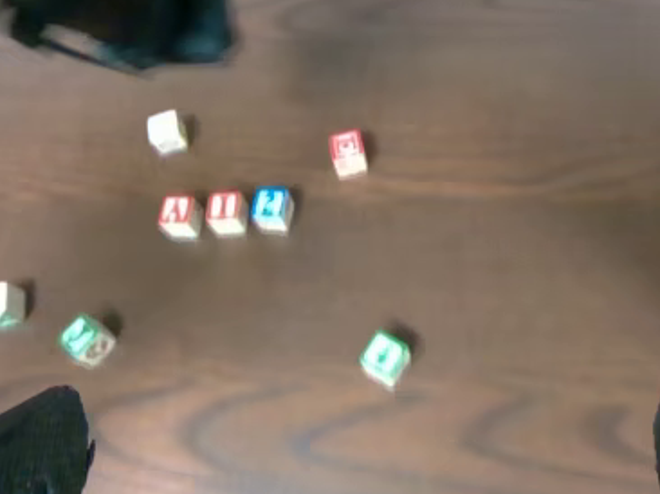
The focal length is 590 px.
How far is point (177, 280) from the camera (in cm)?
55.5
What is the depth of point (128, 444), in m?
0.491
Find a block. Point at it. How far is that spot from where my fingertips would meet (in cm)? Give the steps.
Where the fingertips would meet: at (361, 430), depth ~ 9.5 cm
Block: at (85, 338), depth ~ 51.1 cm
Forward = object depth - fingertip depth = 51.1 - 9.5 = 41.6 cm
Right of the fingertips ~ -24.2 cm
Down from the fingertips ~ 7.3 cm
Total distance = sqrt(forward**2 + right**2 + down**2) = sqrt(41.6**2 + (-24.2)**2 + 7.3**2) = 48.7 cm
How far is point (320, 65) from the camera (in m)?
0.651
